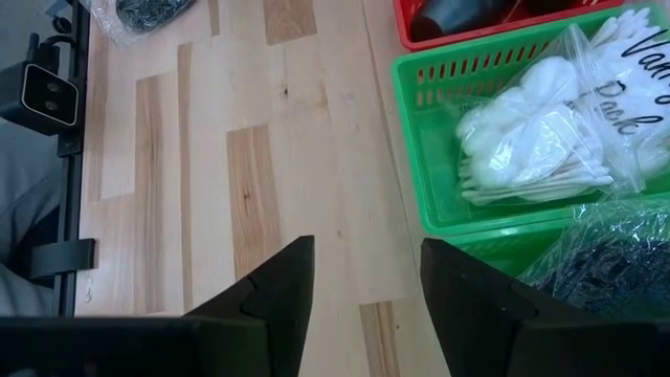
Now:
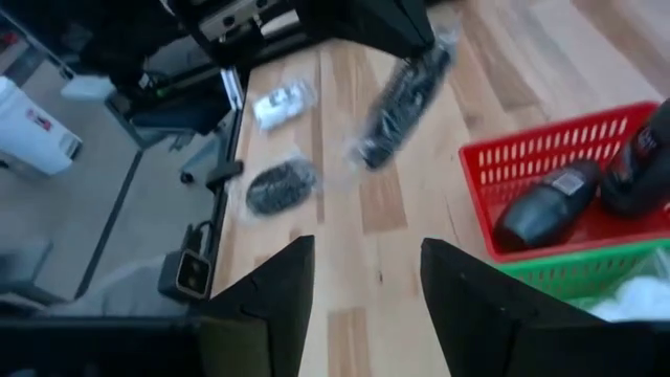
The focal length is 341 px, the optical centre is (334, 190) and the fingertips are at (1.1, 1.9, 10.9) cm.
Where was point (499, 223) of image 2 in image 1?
[417, 14]
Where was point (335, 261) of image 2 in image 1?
[235, 79]
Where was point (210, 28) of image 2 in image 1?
out of view
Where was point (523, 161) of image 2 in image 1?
out of view
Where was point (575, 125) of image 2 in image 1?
out of view
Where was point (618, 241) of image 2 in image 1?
[538, 20]
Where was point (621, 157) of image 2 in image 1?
out of view
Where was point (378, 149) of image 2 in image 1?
out of view
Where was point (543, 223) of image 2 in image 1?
[465, 13]
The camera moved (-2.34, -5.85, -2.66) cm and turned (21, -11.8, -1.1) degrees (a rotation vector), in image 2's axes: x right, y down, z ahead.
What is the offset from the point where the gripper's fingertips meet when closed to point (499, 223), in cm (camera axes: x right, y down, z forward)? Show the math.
Same point in image 1: (417, 14)
Lens distortion: small
Corrected for the turn = (417, 14) rotated by (-21, 11.8, 1.1) degrees = (485, 148)
Parallax in y = 148 − 223 = -75 px
Pixels from centre = 148 − 190 = -42 px
Depth = (focal length × move down − pixels from centre × move ahead) / parallax = (341 × (-5.85) − (-42) × (-2.66)) / (-75) = (-1994.85 − 111.72) / (-75) = -2106.57 / (-75) = 28.1 cm
Right of the camera = (x − centre x) × depth / focal length = (499 − 334) × 28.1 / 341 = 13.6 cm
Down from the camera = (y − centre y) × depth / focal length = (223 − 190) × 28.1 / 341 = 2.7 cm
Offset = (right, down, depth) − fingertips = (13.6, 2.7, 28.1) − (1.1, 1.9, 10.9) = (12.5, 0.8, 17.2) cm
Is that point where the fingertips would close? no
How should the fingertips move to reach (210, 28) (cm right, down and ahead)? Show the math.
Same point in image 1: out of view, so can't triangulate
Depth ≈ 17.8 cm
Right of the camera = (x − centre x) × depth / focal length = (210 − 334) × 17.8 / 341 = -6.5 cm
Down from the camera = (y − centre y) × depth / focal length = (28 − 190) × 17.8 / 341 = -8.5 cm
Offset = (right, down, depth) − fingertips = (-6.5, -8.5, 17.8) − (1.1, 1.9, 10.9) = (-7.6, -10.4, 6.9) cm
Is that point where the fingertips would close? no
